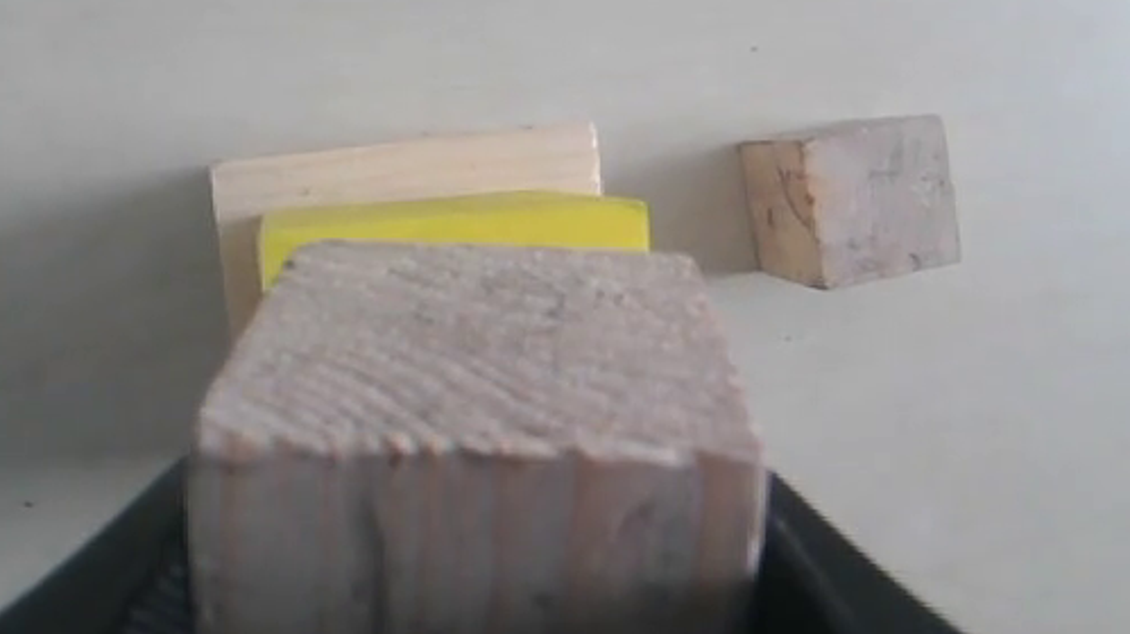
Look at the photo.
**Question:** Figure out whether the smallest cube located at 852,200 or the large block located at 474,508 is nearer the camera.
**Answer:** large block

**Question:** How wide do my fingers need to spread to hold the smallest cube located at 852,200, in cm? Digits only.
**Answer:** 5.2

